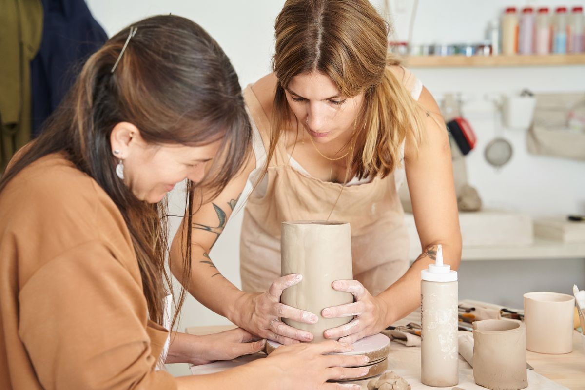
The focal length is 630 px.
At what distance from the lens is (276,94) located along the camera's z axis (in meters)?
1.50

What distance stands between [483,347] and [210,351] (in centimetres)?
50

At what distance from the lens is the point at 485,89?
321cm

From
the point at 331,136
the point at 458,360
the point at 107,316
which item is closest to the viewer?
the point at 107,316

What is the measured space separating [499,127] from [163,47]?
2678mm

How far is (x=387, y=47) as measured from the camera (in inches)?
56.0

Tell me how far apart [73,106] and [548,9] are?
111 inches

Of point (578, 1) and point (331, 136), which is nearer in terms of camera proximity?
point (331, 136)

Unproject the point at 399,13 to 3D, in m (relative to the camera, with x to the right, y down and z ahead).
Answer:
(0.53, -0.90, 3.12)

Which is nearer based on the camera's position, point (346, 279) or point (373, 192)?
point (346, 279)

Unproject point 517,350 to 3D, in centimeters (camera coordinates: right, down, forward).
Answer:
(36, 25, 101)

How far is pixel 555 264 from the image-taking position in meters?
3.29

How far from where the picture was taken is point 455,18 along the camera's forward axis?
3158 millimetres

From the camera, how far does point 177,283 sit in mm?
2703

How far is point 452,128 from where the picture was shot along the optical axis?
3.13m

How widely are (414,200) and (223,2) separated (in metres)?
1.92

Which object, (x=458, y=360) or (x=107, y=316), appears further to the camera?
(x=458, y=360)

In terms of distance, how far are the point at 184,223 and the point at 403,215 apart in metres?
0.68

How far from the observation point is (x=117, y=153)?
88 centimetres

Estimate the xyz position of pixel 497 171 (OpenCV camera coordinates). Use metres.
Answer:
(1.06, -0.12, 3.23)

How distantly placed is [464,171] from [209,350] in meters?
2.24

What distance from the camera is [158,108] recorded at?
2.75 ft

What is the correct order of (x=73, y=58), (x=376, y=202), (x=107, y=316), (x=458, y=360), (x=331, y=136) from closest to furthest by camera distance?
(x=107, y=316)
(x=458, y=360)
(x=331, y=136)
(x=376, y=202)
(x=73, y=58)
